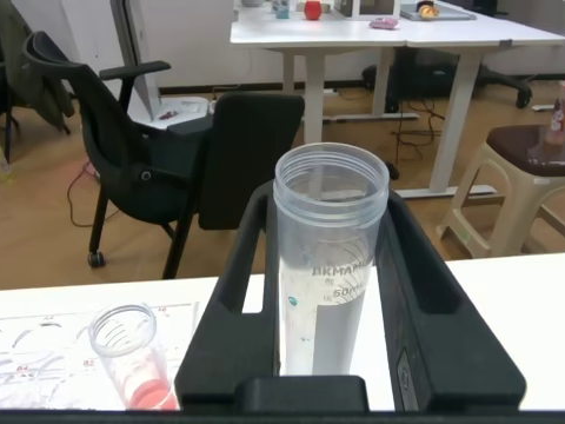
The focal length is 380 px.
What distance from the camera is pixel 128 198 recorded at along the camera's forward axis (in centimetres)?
94.5

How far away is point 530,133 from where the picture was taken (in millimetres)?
1209

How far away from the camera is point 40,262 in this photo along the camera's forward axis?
1.441 meters

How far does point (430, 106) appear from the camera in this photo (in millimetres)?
2718

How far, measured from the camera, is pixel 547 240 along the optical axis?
1454 mm

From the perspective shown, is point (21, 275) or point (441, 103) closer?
point (21, 275)

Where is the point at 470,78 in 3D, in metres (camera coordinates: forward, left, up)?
(1.434, -0.724, 0.515)

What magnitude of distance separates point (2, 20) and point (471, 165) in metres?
2.309

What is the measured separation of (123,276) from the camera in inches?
53.98

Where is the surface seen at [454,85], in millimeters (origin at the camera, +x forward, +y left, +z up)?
(1474, -682, 500)

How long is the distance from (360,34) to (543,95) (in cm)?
232.2

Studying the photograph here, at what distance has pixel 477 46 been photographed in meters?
1.336

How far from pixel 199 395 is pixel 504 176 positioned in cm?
130.8

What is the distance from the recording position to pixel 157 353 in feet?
0.640

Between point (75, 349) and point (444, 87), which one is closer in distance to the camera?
point (75, 349)

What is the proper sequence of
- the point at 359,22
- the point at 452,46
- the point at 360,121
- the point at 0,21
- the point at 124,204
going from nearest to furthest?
the point at 124,204 < the point at 452,46 < the point at 359,22 < the point at 0,21 < the point at 360,121
